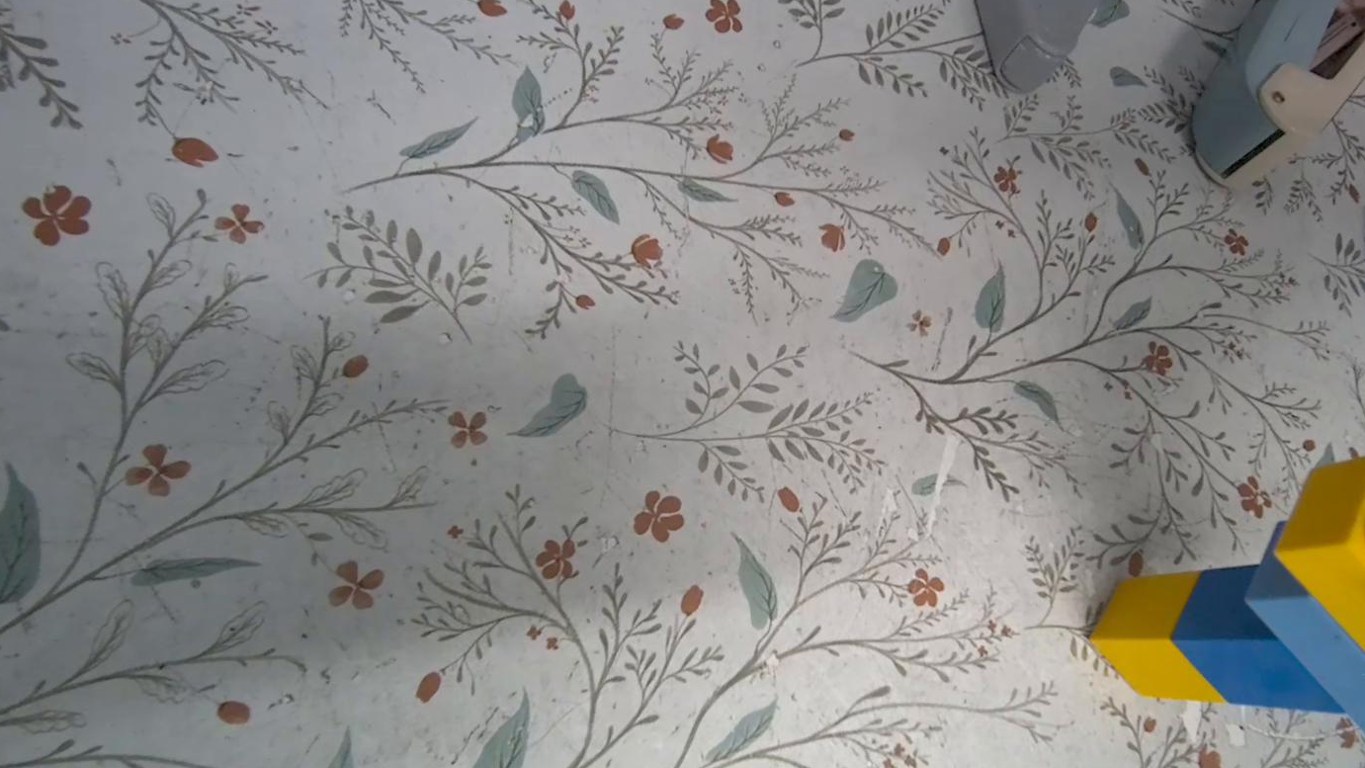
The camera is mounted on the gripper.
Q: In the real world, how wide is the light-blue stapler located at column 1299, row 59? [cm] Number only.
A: 6.0
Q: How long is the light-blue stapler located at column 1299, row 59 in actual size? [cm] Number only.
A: 11.0
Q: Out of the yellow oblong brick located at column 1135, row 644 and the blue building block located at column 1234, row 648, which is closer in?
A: blue building block
